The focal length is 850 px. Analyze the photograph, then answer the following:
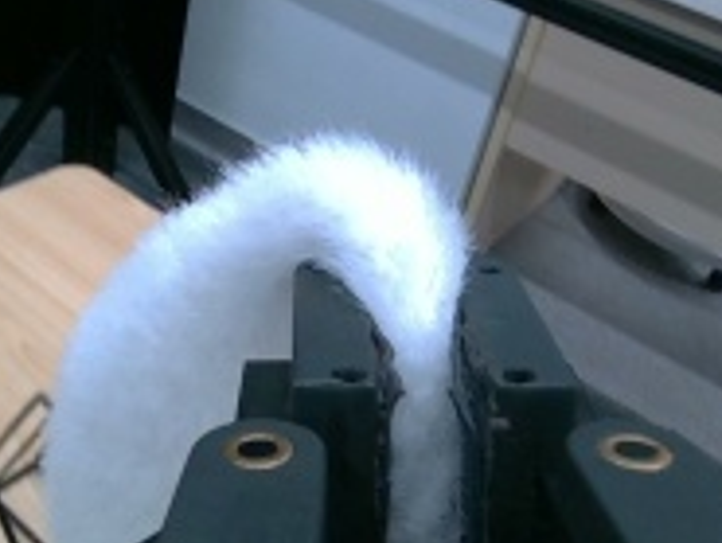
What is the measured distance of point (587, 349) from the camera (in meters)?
1.636

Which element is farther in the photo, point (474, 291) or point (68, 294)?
point (68, 294)

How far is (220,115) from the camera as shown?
6.223ft

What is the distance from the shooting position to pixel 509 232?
6.248 feet

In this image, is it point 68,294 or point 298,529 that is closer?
point 298,529

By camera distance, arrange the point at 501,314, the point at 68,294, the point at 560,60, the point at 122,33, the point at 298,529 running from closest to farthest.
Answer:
the point at 298,529, the point at 501,314, the point at 68,294, the point at 560,60, the point at 122,33

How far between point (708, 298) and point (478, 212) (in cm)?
59.0

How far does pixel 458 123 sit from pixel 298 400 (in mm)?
1518

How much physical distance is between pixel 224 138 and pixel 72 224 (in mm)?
1260

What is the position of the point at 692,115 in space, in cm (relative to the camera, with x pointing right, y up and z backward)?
(51.5, 24.4, -133.5)

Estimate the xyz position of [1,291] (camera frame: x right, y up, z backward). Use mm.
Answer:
(-260, -14, -601)

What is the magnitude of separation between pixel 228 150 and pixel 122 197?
1.217 metres

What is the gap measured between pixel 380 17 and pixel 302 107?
0.280 metres

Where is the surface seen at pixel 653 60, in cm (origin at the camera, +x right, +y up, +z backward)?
(34.6, 25.1, -101.6)

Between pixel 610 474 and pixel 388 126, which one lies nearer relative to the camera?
pixel 610 474

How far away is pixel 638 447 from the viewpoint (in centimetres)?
7.2

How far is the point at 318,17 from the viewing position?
1.640 m

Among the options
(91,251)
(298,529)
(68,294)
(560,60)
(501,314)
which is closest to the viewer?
(298,529)

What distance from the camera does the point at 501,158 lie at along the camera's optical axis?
5.224 ft

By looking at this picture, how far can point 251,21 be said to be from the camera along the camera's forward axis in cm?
173.4

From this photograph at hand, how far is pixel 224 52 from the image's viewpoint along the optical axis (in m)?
1.812

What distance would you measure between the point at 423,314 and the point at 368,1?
1548 mm

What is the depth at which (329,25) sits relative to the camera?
163.0cm
